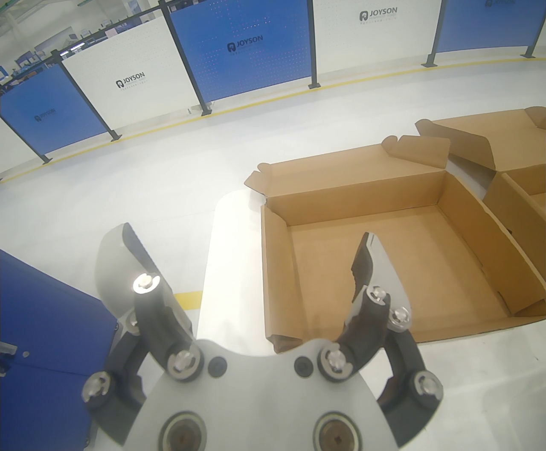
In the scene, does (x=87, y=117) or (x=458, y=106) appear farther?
(x=87, y=117)

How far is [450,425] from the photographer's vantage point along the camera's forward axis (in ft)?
0.622

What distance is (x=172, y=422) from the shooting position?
0.157ft

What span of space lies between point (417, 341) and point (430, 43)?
3601mm

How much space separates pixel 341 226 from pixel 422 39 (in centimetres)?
338.1

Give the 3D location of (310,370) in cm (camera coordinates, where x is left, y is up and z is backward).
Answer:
(-1.3, -4.3, -5.9)

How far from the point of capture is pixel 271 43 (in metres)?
2.285

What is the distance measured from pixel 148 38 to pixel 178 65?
1.322 feet

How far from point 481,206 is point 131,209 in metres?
2.212

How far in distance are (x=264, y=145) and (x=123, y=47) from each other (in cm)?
214.0

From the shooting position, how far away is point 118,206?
1.925 meters

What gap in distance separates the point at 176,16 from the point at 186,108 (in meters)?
1.060

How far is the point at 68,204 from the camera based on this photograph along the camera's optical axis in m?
2.188

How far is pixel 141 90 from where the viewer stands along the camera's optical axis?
2659mm

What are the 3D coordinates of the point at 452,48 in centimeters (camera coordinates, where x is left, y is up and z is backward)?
(-235.1, 220.7, -225.0)

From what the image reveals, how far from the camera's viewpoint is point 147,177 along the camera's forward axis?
2.152 meters

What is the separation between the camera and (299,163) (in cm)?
57.9

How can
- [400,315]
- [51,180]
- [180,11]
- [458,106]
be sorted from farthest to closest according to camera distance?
[51,180], [180,11], [458,106], [400,315]

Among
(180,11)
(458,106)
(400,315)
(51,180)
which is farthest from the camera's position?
(51,180)

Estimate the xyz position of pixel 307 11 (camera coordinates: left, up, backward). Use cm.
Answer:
(-45.6, 230.1, -205.3)

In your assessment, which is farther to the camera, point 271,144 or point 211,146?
point 211,146

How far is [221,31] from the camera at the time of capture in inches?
84.99

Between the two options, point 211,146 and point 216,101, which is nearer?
point 211,146
